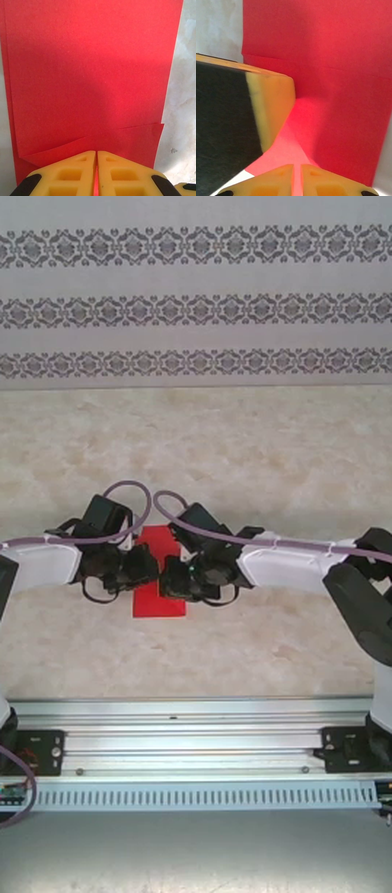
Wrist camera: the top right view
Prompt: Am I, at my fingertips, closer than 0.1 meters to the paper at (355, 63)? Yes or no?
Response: yes

